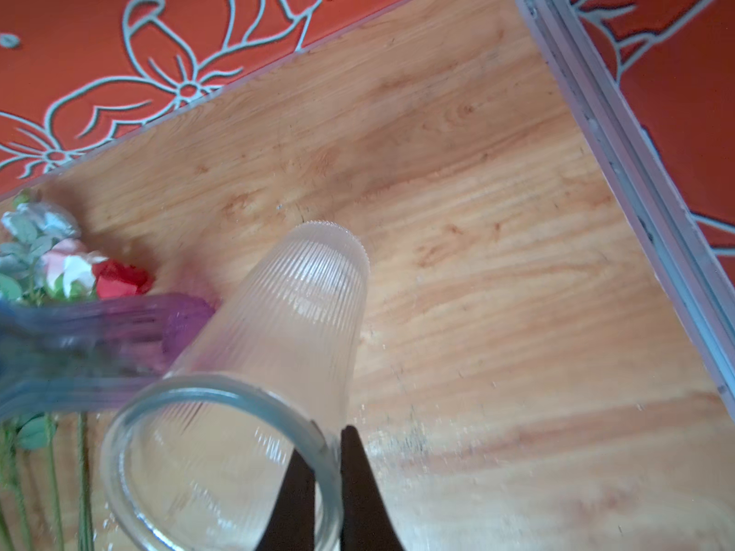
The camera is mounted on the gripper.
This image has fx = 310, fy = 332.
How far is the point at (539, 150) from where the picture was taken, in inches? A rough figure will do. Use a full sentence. In camera coordinates, the point at (539, 150) has a depth of 13 inches.
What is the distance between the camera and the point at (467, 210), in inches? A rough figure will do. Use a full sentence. The camera sees the point at (467, 210) at a depth of 13 inches.
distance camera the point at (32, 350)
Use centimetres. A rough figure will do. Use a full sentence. Measured from the camera, the point at (32, 350) is 15 centimetres away.
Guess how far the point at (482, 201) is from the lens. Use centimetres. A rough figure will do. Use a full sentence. Relative to the camera, the point at (482, 201) sits at a depth of 32 centimetres.
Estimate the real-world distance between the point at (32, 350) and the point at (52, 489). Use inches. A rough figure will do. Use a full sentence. The point at (32, 350) and the point at (52, 489) sit about 13 inches from each other.
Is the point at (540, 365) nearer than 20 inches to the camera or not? Yes
